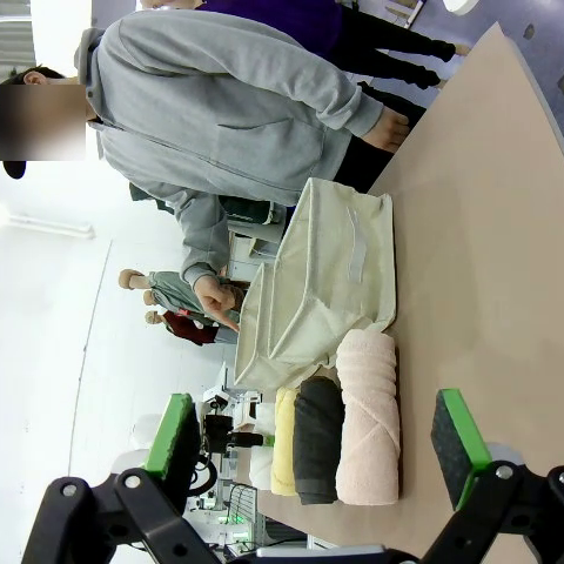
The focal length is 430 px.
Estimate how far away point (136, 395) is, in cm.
434.8
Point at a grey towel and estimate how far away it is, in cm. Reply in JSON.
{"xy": [319, 405], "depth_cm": 66.3}
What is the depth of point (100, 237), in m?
4.704
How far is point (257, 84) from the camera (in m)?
0.636
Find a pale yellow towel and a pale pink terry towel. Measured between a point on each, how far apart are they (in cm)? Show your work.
Pale yellow towel: at (280, 476), depth ≈ 78.0 cm
Pale pink terry towel: at (366, 355), depth ≈ 52.1 cm
Difference across the image ≈ 31.6 cm
Depth difference = 78.0 − 52.1 = 25.9 cm
Total distance = √(difference across the image² + depth difference²) = √(31.6² + 25.9²) = 40.9 cm
